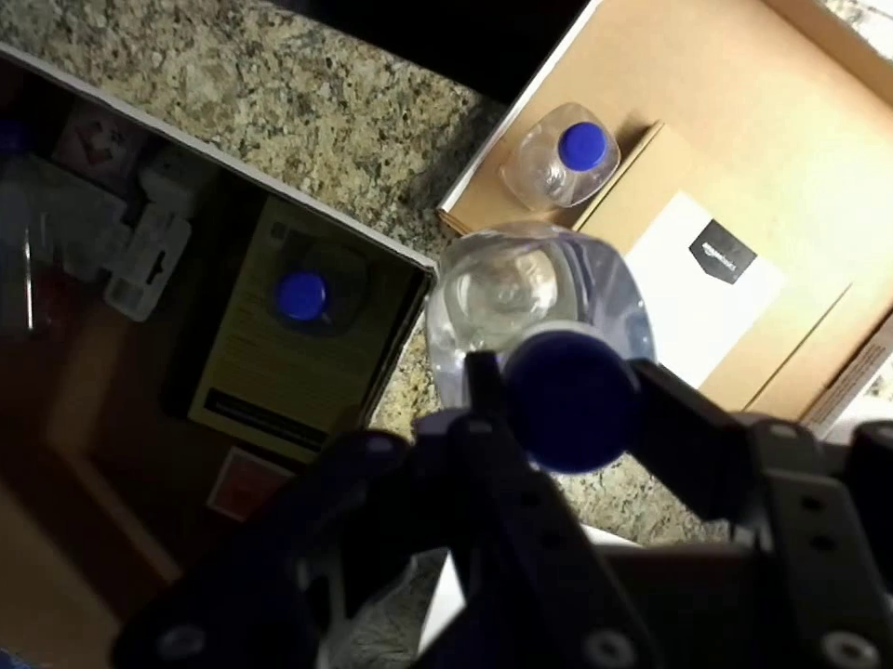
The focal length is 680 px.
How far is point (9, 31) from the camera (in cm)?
59.4
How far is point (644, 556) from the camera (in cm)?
9.5
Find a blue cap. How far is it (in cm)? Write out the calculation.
Position in the image: (582, 147)
Edge pixels: (558, 146), (607, 146)
Size in pixels = 607 - 558 = 49 px
True size ~ 3.2 cm
Depth = focal length * true size / size in pixels = 680 * 3.2 / 49 = 44.4 cm
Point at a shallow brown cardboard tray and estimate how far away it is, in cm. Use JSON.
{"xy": [863, 177], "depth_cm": 61.8}
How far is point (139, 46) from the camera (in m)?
0.60
